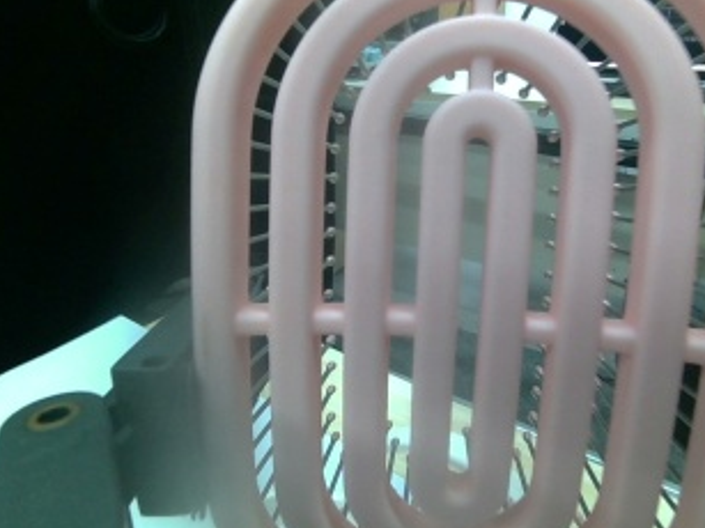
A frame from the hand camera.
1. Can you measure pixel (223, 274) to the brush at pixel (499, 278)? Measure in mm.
About 38 millimetres
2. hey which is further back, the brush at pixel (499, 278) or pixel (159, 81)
Pixel (159, 81)
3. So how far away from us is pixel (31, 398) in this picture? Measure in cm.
About 42.4 centimetres
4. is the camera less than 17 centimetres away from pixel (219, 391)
Yes
